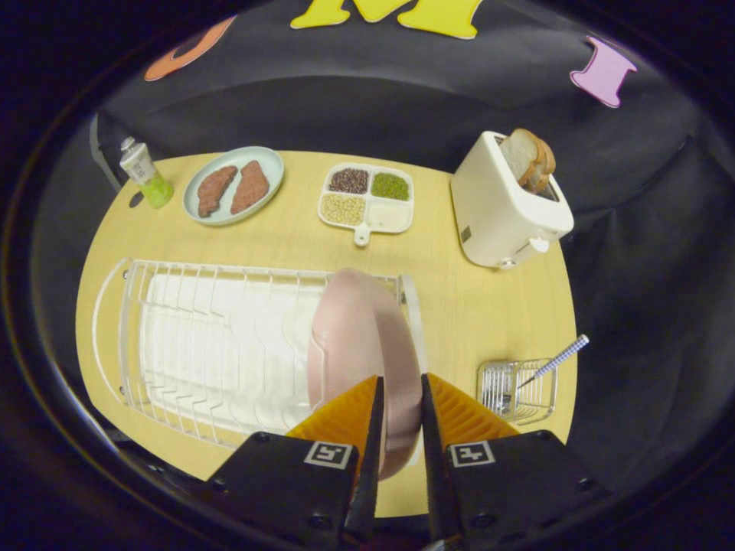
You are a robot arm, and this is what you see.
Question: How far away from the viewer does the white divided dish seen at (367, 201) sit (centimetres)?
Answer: 43.7

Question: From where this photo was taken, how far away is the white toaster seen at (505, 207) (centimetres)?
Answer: 28.1

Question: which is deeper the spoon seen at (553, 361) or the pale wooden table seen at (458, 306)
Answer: pale wooden table

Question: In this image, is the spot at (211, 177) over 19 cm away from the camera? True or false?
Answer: true

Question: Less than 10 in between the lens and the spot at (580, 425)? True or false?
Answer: false

